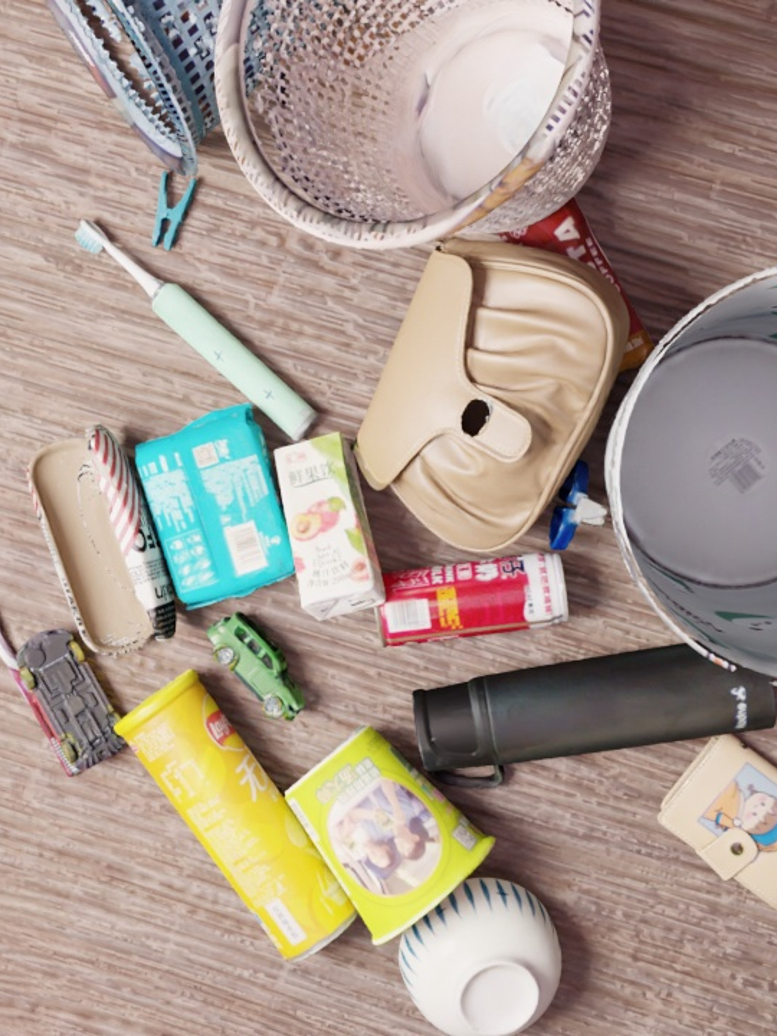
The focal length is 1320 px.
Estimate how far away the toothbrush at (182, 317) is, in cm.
95.1
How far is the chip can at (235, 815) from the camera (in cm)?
95.3
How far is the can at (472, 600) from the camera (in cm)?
93.4
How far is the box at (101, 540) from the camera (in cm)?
94.9
